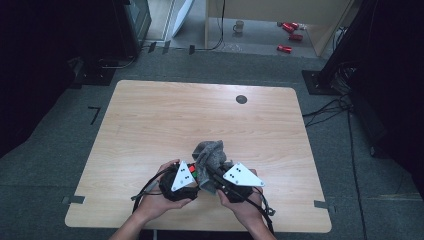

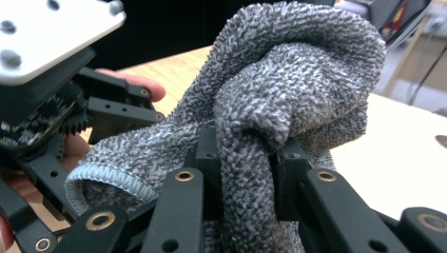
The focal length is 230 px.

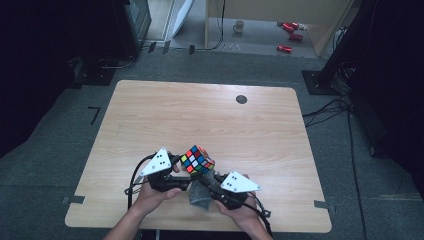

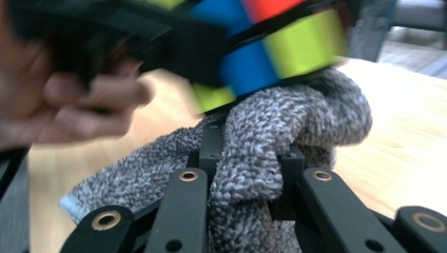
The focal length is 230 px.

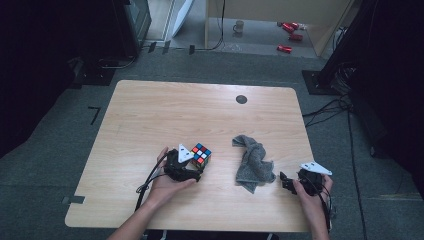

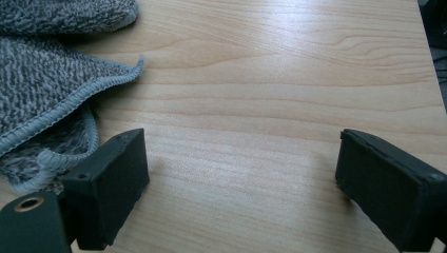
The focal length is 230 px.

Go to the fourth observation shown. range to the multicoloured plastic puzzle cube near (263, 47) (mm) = 76
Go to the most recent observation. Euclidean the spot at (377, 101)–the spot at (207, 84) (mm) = 90
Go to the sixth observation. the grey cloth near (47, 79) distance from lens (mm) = 102
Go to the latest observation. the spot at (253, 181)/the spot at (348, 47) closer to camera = spot at (253, 181)
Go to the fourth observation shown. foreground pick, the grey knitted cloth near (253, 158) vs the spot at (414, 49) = grey knitted cloth near (253, 158)
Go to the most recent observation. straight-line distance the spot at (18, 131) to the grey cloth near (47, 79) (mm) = 32
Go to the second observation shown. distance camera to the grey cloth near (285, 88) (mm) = 75
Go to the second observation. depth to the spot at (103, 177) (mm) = 85
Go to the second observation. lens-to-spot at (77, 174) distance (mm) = 87
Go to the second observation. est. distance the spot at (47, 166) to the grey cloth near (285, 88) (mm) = 113
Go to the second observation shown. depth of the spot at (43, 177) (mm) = 106
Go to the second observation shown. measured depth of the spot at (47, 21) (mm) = 79
